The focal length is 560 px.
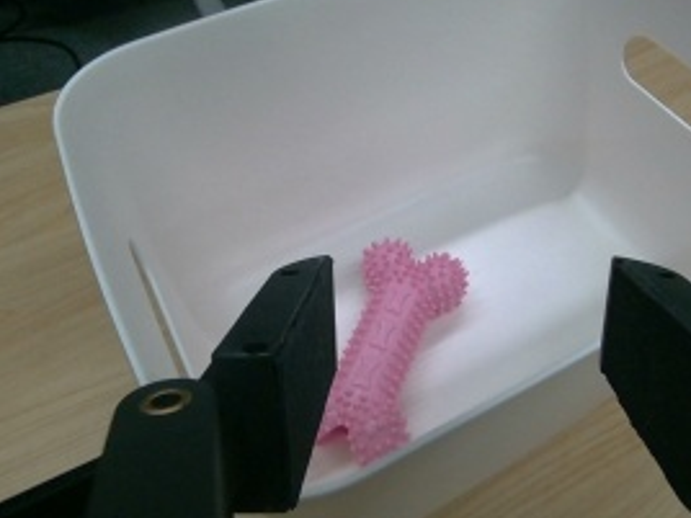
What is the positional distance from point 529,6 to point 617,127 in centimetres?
8.2

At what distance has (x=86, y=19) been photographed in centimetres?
173.7

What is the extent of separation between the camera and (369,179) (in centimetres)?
32.9

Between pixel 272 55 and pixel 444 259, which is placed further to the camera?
pixel 444 259

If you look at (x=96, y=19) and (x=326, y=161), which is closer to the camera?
(x=326, y=161)

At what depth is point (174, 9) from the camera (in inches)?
68.59

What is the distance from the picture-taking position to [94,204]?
189 mm

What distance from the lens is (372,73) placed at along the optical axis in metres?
0.28

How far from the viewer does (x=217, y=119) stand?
25.6 cm

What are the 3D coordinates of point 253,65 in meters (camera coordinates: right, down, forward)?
(-0.038, -0.083, 0.248)

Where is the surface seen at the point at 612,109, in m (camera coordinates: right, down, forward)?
(0.148, -0.083, 0.295)

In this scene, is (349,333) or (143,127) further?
(349,333)

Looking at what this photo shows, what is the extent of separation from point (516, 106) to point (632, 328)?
27.0 centimetres

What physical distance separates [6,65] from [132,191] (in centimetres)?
168.1

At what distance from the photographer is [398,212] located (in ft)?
1.11

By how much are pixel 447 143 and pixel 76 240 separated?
23.1cm

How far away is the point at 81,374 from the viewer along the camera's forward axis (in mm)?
308

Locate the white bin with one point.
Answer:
(114, 191)
